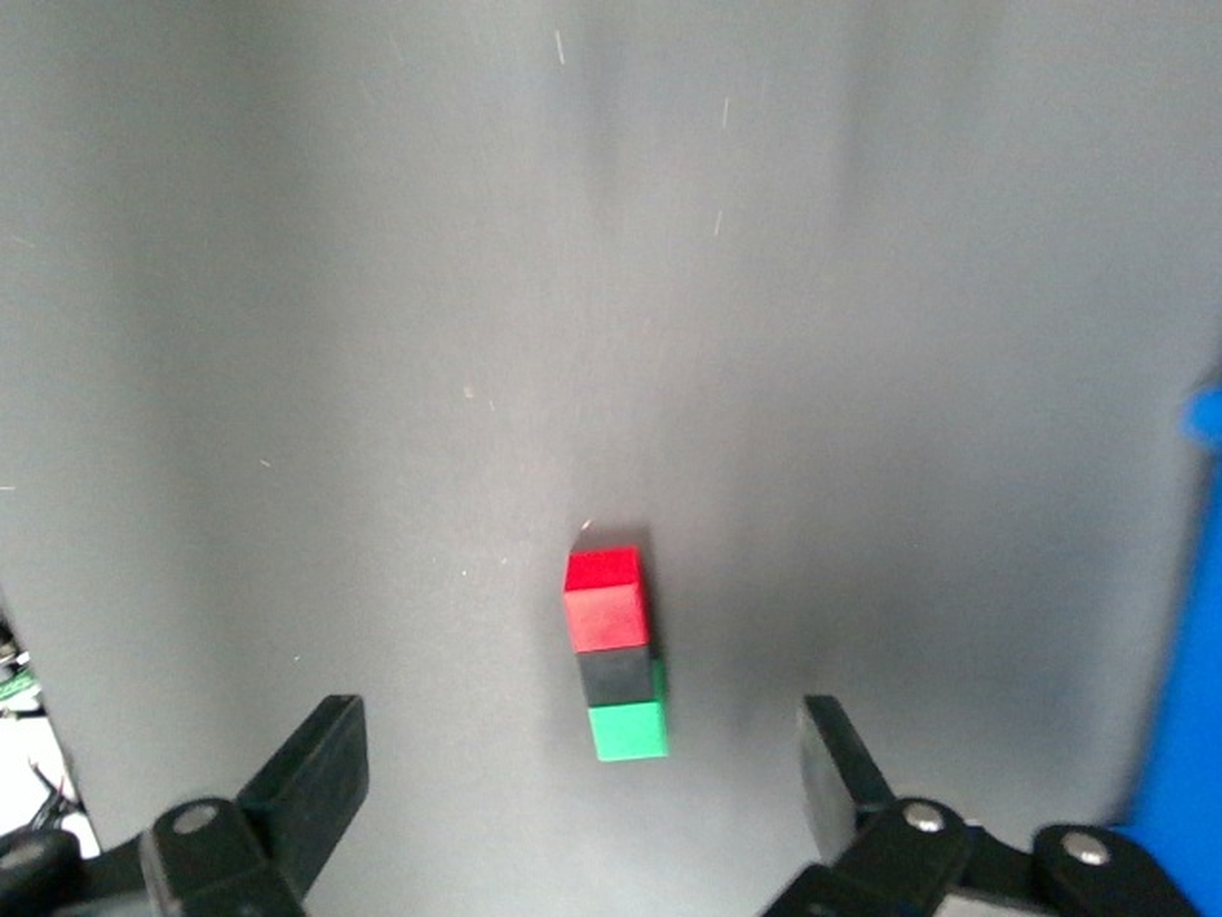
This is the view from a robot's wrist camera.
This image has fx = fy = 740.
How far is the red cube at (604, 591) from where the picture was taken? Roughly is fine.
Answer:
33 cm
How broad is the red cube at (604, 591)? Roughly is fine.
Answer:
3 cm
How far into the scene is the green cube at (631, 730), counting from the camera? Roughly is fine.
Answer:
36 cm
